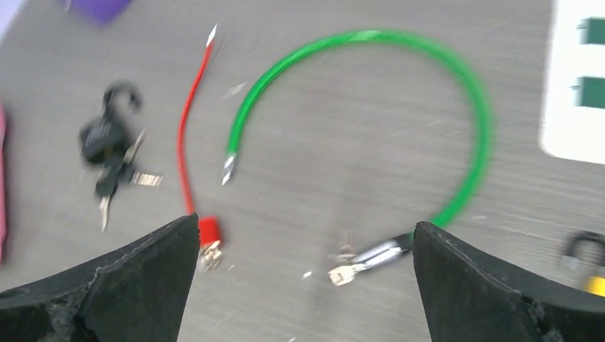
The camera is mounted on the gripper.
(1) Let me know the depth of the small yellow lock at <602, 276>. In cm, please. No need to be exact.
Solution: Roughly 31 cm.
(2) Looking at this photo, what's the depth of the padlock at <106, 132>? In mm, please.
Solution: Roughly 456 mm.
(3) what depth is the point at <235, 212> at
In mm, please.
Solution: Roughly 410 mm.
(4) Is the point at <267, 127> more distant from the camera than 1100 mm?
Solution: No.
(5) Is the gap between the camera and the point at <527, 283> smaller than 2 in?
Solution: No.
